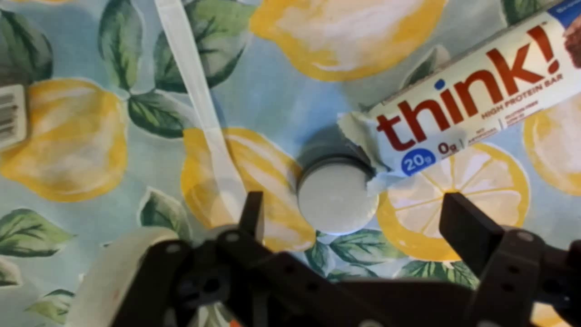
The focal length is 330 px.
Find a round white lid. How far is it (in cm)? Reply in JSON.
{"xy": [337, 197], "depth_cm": 17.6}
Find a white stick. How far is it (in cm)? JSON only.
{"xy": [199, 91], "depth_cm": 16.7}
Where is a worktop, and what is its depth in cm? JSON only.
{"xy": [291, 99], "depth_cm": 16.5}
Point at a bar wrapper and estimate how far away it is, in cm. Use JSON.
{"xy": [471, 91], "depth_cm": 13.7}
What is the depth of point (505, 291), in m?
0.083
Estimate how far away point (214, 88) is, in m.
0.166
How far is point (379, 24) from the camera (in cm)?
14.9
